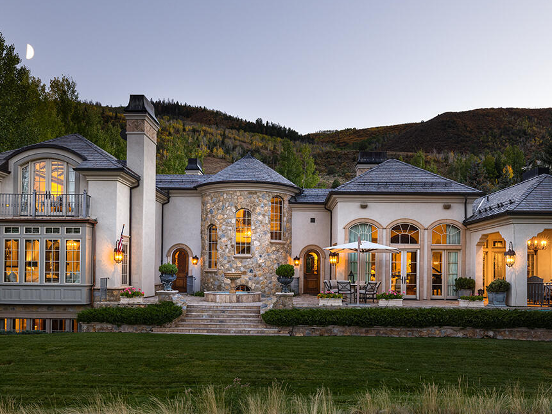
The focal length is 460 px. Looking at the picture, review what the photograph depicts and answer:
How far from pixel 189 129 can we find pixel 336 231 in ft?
196

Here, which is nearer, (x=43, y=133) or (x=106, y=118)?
(x=43, y=133)

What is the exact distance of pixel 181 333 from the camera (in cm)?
1401

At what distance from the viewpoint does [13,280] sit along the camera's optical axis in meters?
16.0

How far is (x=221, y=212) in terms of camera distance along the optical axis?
2030 centimetres

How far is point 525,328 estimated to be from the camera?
13.4 meters

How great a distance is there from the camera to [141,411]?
6.48 metres

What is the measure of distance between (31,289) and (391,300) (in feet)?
39.0

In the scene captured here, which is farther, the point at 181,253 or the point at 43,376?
the point at 181,253

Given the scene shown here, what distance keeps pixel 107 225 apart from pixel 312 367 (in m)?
9.79

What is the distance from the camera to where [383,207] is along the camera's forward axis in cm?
1879

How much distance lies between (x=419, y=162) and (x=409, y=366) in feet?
131

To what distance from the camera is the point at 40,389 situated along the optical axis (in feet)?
27.1

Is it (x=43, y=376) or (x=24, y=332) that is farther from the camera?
(x=24, y=332)

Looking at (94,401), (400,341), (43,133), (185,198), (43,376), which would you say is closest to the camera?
(94,401)

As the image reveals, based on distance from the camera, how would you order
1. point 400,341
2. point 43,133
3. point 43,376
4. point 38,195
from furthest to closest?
point 43,133 → point 38,195 → point 400,341 → point 43,376

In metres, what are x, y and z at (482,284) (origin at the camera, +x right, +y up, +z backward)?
(8.25, -3.11, -18.06)

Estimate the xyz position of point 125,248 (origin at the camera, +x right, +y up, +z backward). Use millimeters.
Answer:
(-5289, -1442, -16861)

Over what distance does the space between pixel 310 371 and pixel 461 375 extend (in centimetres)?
297

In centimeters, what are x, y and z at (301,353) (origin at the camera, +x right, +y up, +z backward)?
(61, -340, -1084)

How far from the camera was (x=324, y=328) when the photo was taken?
13991mm

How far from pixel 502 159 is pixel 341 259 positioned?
49.8m

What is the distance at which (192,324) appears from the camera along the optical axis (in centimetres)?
1465
